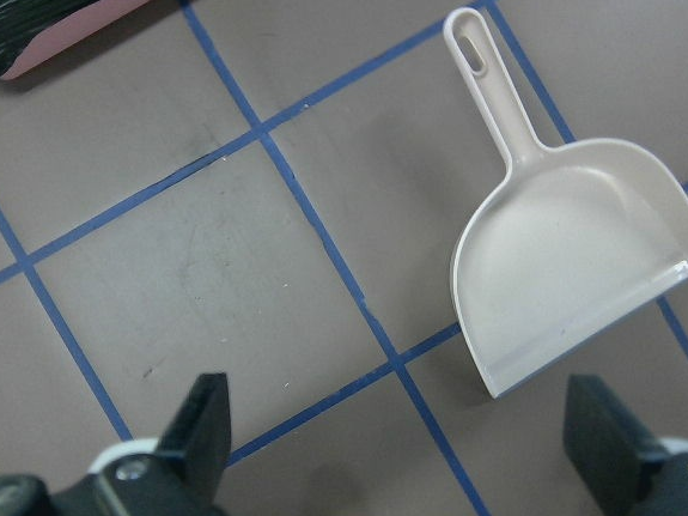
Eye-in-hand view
Query: I want to know how far the spot at pixel (304, 208) is from the camera.
a) 143 millimeters b) 265 millimeters c) 491 millimeters
Result: c
Query: How far away from the viewer does the spot at pixel (682, 278) sit?
a) 948 millimeters b) 1904 millimeters c) 472 millimeters d) 3823 millimeters
Result: c
Query: What's farther from the viewpoint: the spot at pixel (212, 418) or the spot at pixel (245, 36)?
a) the spot at pixel (245, 36) b) the spot at pixel (212, 418)
Result: a
